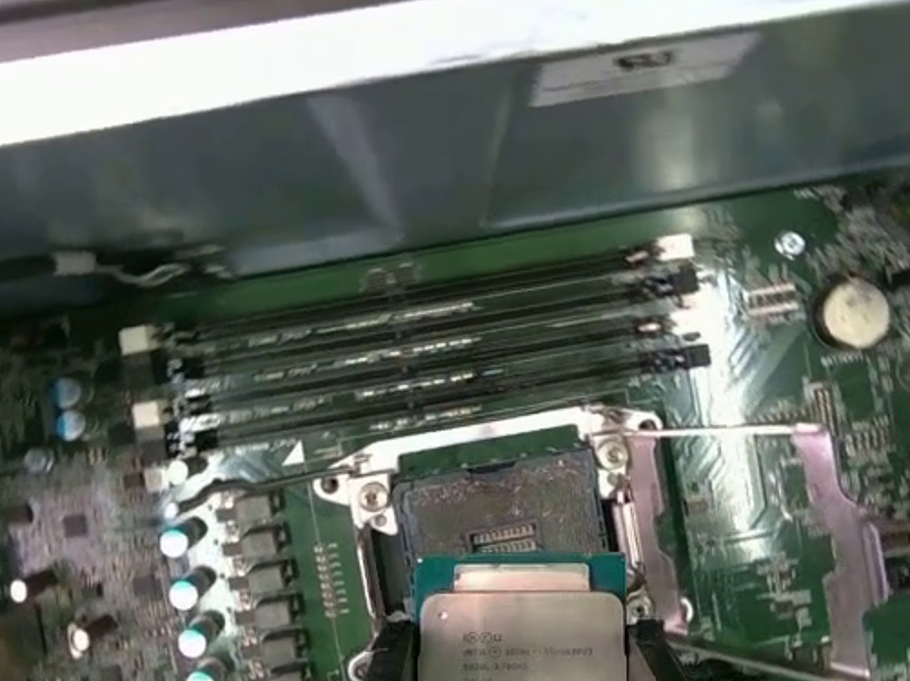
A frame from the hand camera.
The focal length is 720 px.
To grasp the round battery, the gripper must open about 2 cm.
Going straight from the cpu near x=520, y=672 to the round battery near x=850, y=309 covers 14 cm.
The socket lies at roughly 21 cm from the camera.
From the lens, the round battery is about 21 cm away.
